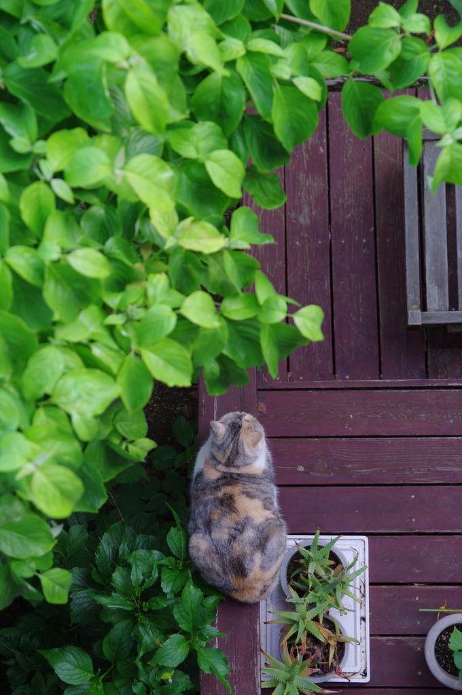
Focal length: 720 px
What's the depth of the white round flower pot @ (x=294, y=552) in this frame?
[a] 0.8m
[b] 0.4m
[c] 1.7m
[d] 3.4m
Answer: [c]
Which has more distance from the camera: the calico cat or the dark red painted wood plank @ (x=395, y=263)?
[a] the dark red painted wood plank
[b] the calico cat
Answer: [a]
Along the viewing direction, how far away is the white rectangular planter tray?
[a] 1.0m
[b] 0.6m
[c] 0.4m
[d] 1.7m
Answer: [d]
